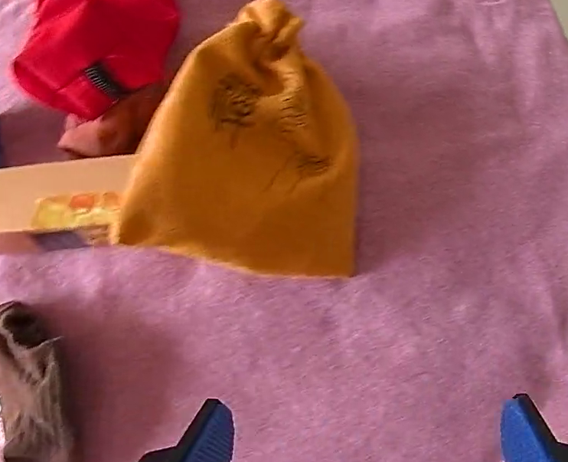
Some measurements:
[request] I'm trying to tell which is farther from the camera, the pink bed @ [442, 3] or the brown sock @ [29, 395].
[reply] the pink bed
[request] Estimate the real-world distance between the yellow drawstring bag @ [251, 156] and the orange box @ [52, 214]. Round it.
[reply] 4 inches
[request] How far would I have to move to get from the pink bed @ [442, 3] to the brown sock @ [29, 395] in a straight line? Round it.
[reply] 15 inches
[request] How far does the yellow drawstring bag @ [251, 156] lie from the point of view of this shot? Round it.
[reply] 8 inches
